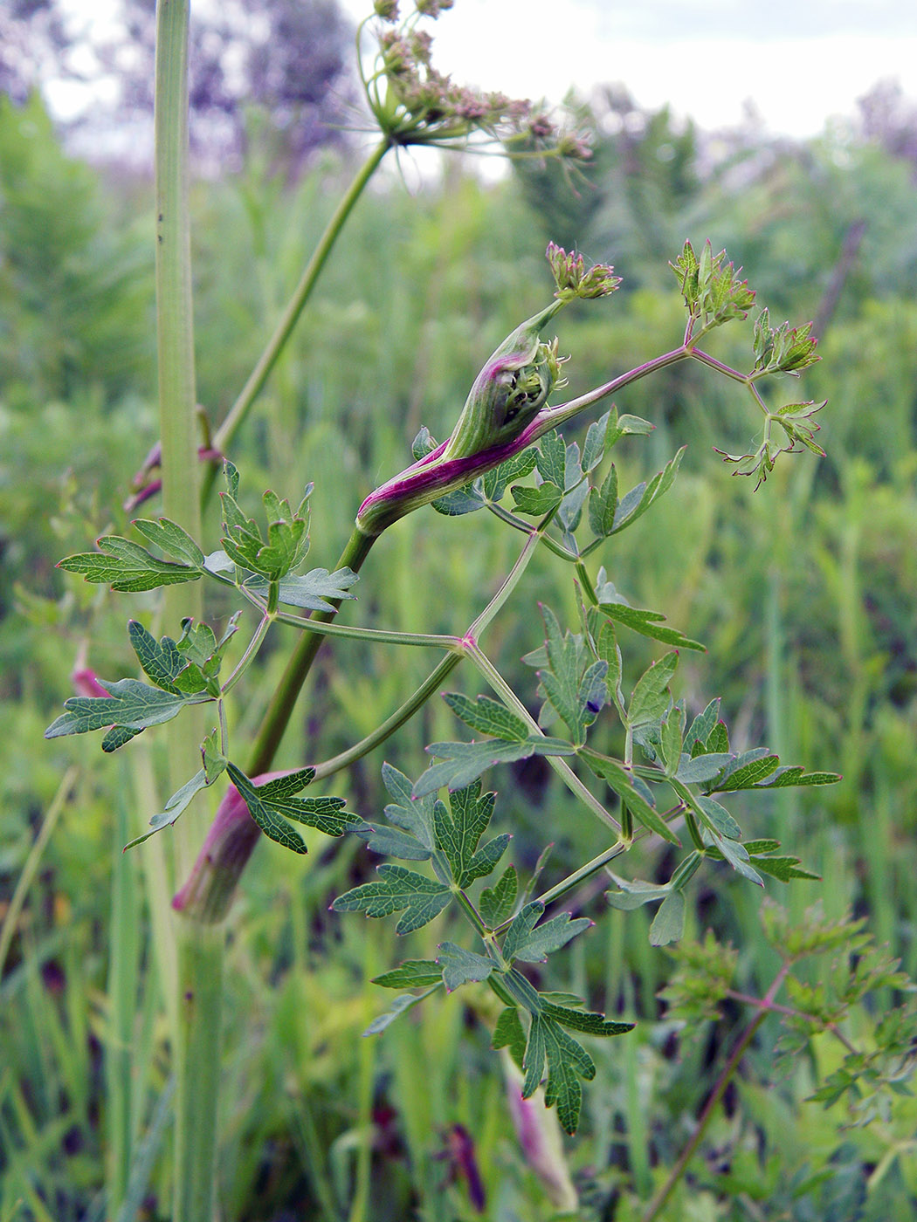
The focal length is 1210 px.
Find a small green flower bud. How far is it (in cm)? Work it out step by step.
Location: (507, 388)
Endpoints: (461, 457), (564, 303)
Span in pixels = √((564 - 461)² + (457 - 303)²) = 185 px
Real span ≈ 3.9 cm
Depth = focal length · real span / span in pixels = 1210 · 3.9 / 185 = 25.5 cm
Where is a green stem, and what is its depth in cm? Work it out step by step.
Location: (296, 302)
Endpoints: (208, 490), (387, 138)
Span in pixels = √((387 - 208)² + (490 - 138)²) = 395 px
Real span ≈ 11.9 cm
Depth = focal length · real span / span in pixels = 1210 · 11.9 / 395 = 36.5 cm
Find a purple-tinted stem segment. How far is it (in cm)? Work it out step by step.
Location: (222, 858)
Endpoints: (193, 919), (263, 772)
Span in pixels = √((263 - 193)² + (919 - 772)²) = 163 px
Real span ≈ 4.4 cm
Depth = focal length · real span / span in pixels = 1210 · 4.4 / 163 = 32.7 cm
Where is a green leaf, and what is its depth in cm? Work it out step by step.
Location: (119, 709)
Endpoints: (45, 730), (199, 698)
Span in pixels = √((199 - 45)² + (730 - 698)²) = 157 px
Real span ≈ 3.5 cm
Depth = focal length · real span / span in pixels = 1210 · 3.5 / 157 = 27.0 cm
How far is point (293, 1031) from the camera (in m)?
0.539
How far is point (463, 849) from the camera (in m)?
0.292
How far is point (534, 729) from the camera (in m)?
0.266
